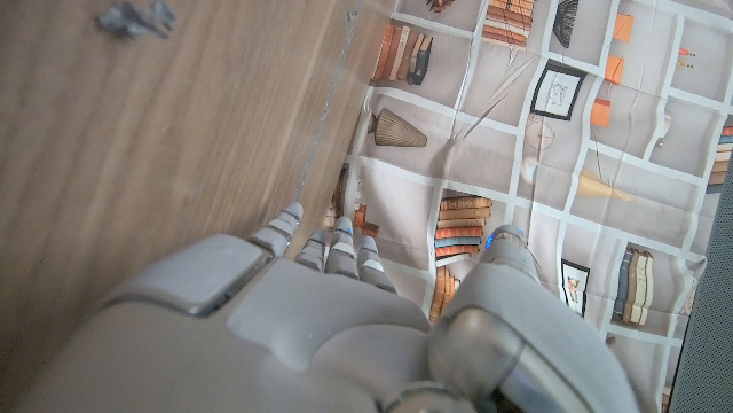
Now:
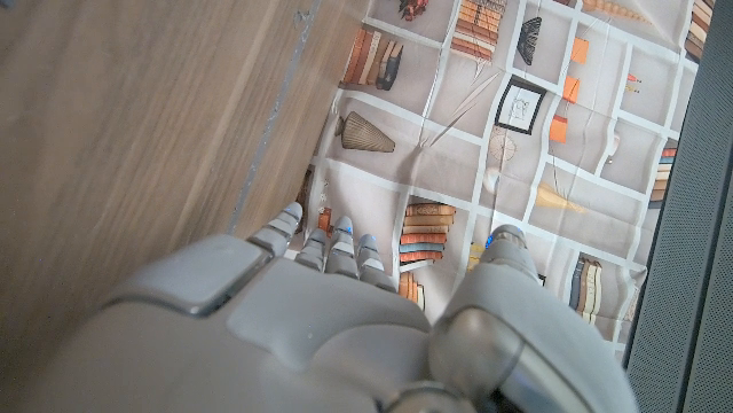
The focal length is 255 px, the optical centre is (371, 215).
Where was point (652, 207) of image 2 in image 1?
[711, 191]
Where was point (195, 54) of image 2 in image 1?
[277, 61]
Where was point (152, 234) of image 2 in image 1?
[238, 232]
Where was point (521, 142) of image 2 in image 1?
[560, 129]
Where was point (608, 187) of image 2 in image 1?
[659, 172]
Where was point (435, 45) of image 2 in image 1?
[466, 34]
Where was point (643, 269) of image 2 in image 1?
[701, 258]
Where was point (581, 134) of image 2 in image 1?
[626, 117]
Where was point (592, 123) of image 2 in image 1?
[639, 104]
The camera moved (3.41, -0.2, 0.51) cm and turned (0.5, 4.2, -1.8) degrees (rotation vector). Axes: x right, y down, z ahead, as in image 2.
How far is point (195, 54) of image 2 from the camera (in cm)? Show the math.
In image 1: (277, 61)
Lens distortion: small, but non-square pixels can throw off triangulation
Depth by eye ≈ 14.2 cm
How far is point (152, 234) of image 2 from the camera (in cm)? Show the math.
In image 1: (238, 232)
Lens distortion: small
Corrected for the turn = (238, 232) rotated by (-0.5, -4.2, 1.8) degrees = (213, 230)
Disparity in x = 213 − 152 = 61 px
Pixels from centre = 213 − 371 = -158 px
Depth = (focal length × move right − pixels from centre × move ahead) / disparity = (255 × 3.41 − (-158) × 0.51) / 61 = (869.55 − (-80.58)) / 61 = 950.13 / 61 = 15.6 cm
